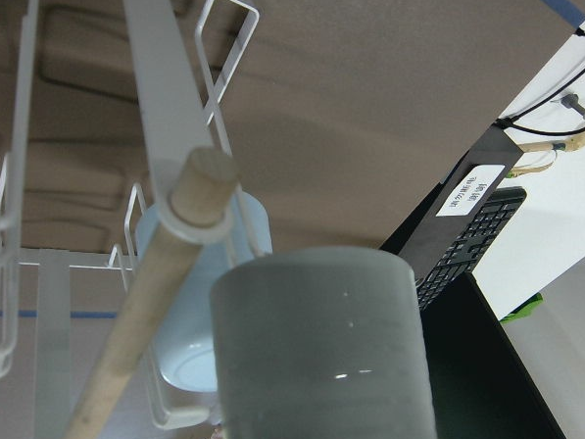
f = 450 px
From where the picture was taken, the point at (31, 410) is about 518 mm away.
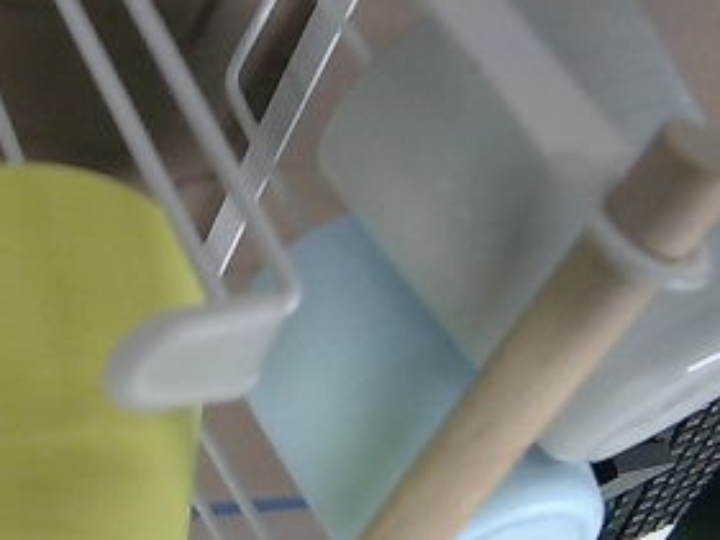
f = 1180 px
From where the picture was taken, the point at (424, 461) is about 193 mm away.
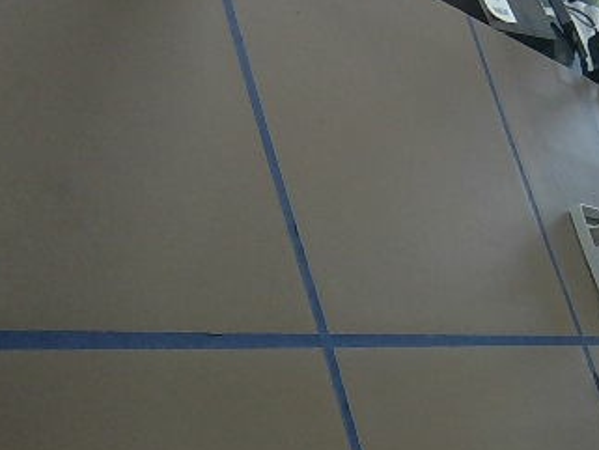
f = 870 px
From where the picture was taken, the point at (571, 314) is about 869 mm away.
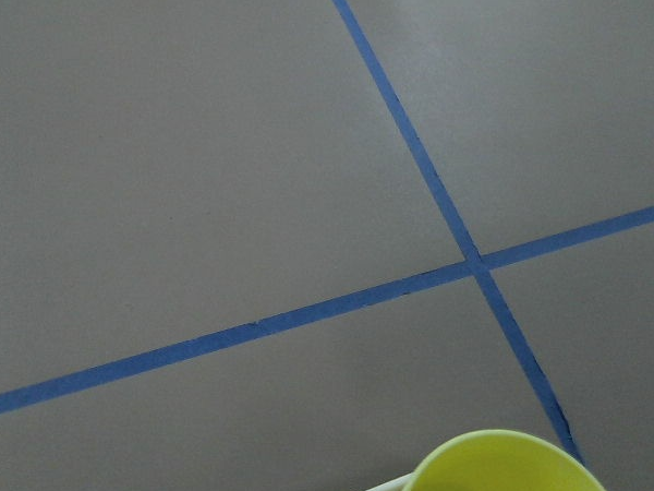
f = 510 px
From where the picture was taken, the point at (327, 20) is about 395 mm away.
